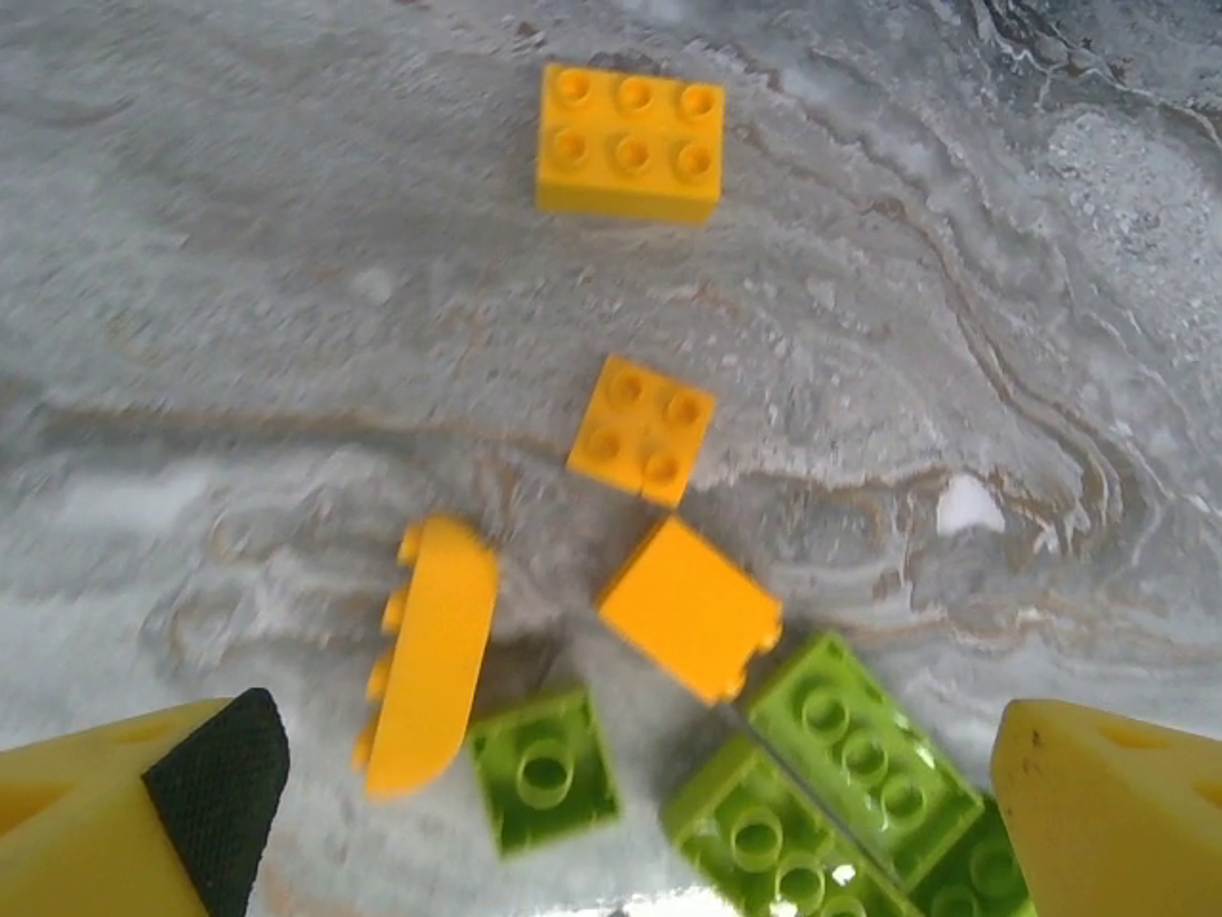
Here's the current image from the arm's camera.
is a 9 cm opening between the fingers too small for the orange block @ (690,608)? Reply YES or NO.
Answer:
NO.
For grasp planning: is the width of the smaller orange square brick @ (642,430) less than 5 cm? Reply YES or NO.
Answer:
YES.
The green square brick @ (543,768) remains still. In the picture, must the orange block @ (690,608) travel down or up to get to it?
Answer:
Down.
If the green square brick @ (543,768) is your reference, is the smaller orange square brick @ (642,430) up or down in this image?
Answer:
Up.
